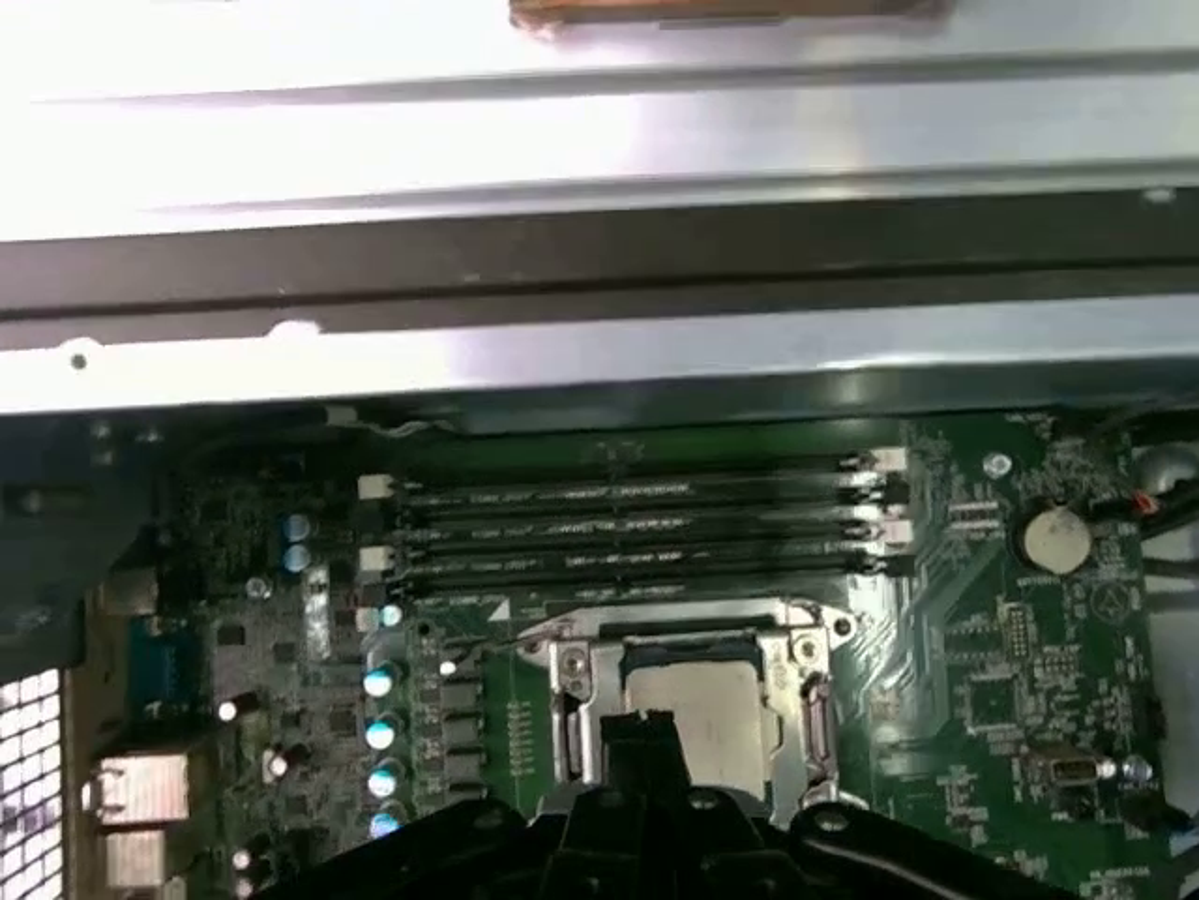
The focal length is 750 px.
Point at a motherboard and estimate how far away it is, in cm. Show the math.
Location: (885, 617)
Edges: (185, 681), (1148, 653)
Apparent size = √((1148 − 185)² + (681 − 653)²) = 963 px
True size ≈ 29.3 cm
Depth = focal length × true size ÷ apparent size = 750 × 29.3 ÷ 963 = 22.8 cm
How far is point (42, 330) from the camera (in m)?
0.08
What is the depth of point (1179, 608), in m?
0.24
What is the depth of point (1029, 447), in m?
0.23
